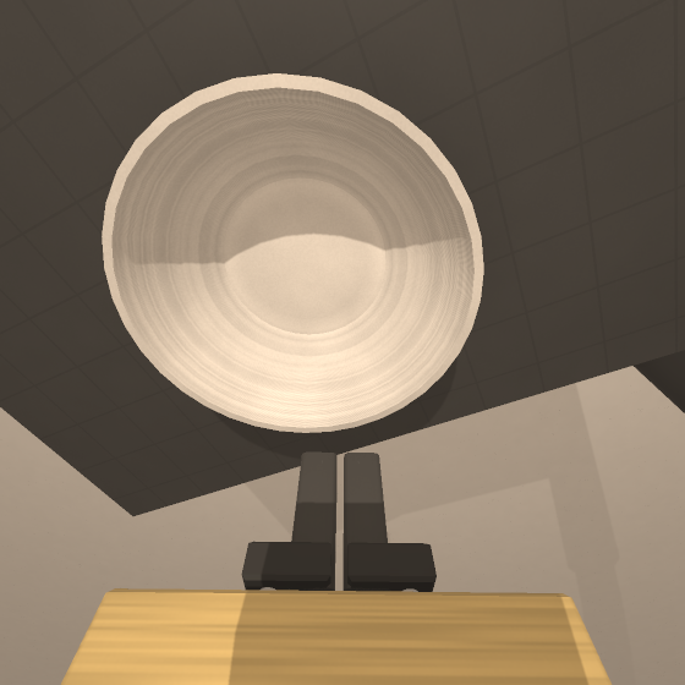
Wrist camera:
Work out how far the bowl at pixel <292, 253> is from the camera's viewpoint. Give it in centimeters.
16 cm

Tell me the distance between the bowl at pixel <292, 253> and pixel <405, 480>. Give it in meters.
1.40 m

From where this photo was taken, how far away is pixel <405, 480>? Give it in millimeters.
1413 mm

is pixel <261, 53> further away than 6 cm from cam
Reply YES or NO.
YES

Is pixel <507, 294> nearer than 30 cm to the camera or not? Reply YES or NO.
YES

